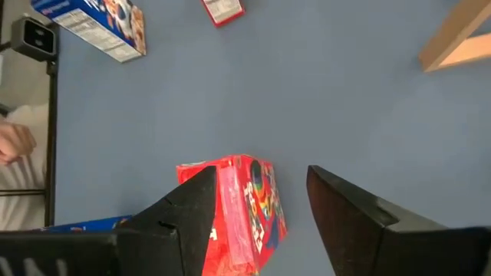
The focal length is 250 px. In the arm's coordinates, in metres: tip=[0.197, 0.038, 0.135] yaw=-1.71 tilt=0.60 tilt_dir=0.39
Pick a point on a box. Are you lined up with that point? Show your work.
Box: pixel (248, 233)
Going straight down, the gripper lands at: (302, 175)
Error right in the picture ≈ -0.016 m
Error up in the picture ≈ -0.030 m
Picture right, in the arm's axes = (cos(yaw), sin(yaw)) = (cos(-1.71), sin(-1.71)) = (-0.139, -0.990)
Picture up, in the arm's axes = (-sin(yaw), cos(yaw)) = (0.990, -0.139)
Move = error right × picture right + error up × picture up = -0.016 × (-0.139, -0.990) + (-0.030) × (0.990, -0.139) = (-0.027, 0.020) m
Target = tip + move = (0.197, 0.038) + (-0.027, 0.020) = (0.170, 0.058) m
Distance to move = √((-0.027)² + 0.020²) = 0.034 m
Lined up (within 0.02 m)? 0.034 ≥ 0.02, so no
